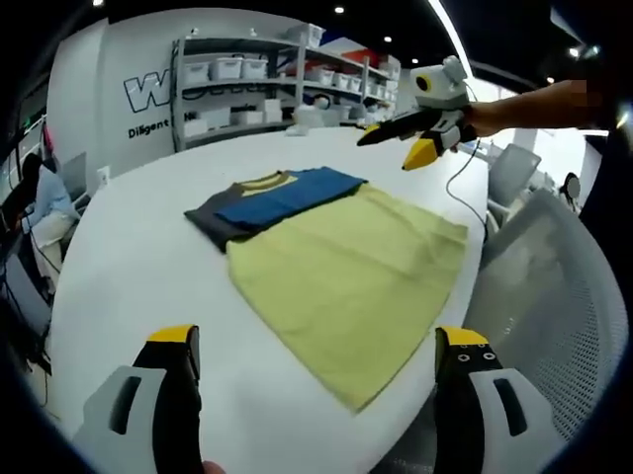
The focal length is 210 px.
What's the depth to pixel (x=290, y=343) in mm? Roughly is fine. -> 165 mm.
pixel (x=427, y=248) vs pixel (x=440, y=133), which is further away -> Pixel (x=427, y=248).
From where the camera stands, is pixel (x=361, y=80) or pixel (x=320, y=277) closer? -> Pixel (x=320, y=277).
